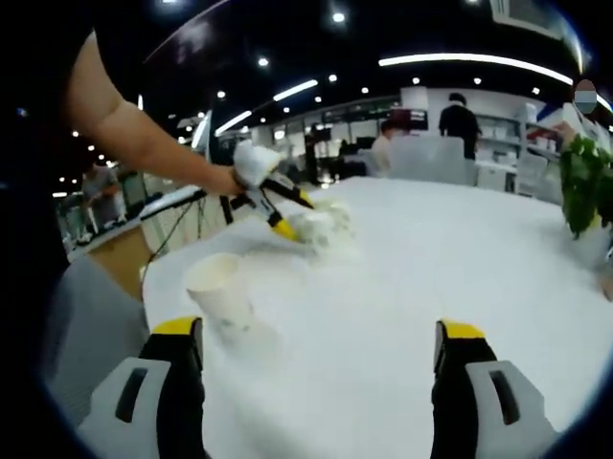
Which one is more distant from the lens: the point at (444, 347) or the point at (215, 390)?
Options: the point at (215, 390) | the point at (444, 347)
the point at (215, 390)
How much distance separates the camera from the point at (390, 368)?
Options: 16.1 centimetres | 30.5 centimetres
16.1 centimetres
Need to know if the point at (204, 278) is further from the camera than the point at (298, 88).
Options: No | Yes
No
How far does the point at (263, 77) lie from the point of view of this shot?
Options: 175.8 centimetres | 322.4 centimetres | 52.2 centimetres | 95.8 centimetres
322.4 centimetres
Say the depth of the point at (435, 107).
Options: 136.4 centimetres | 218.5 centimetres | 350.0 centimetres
350.0 centimetres
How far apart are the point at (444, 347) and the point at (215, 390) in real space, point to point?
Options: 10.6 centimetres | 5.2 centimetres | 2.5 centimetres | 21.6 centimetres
21.6 centimetres
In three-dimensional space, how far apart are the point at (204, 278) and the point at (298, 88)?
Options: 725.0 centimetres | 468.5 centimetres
468.5 centimetres
